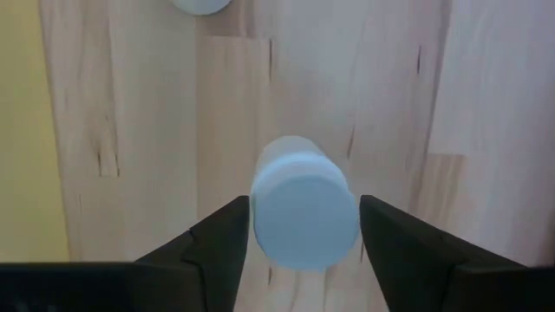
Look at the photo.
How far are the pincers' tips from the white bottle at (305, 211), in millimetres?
16 millimetres.
